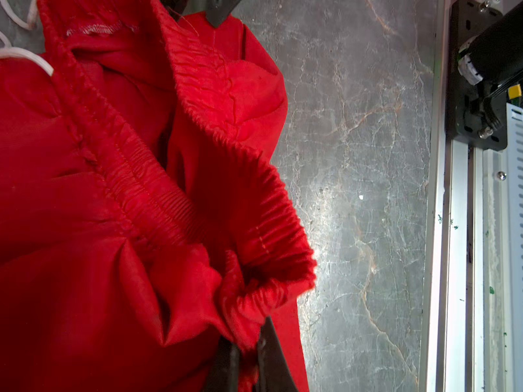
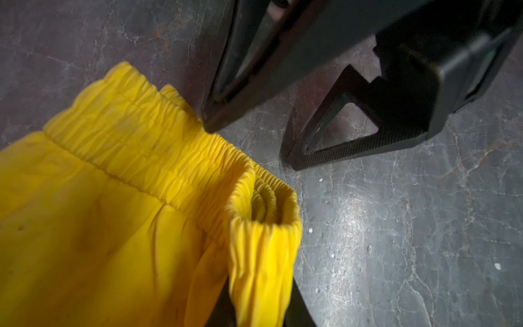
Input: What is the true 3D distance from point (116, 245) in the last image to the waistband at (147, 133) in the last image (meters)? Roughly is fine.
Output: 0.07 m
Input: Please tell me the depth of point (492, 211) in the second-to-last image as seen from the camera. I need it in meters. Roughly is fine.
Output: 0.27 m
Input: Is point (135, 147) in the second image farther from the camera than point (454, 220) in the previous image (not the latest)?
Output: No
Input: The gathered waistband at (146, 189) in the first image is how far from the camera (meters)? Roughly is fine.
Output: 0.14 m
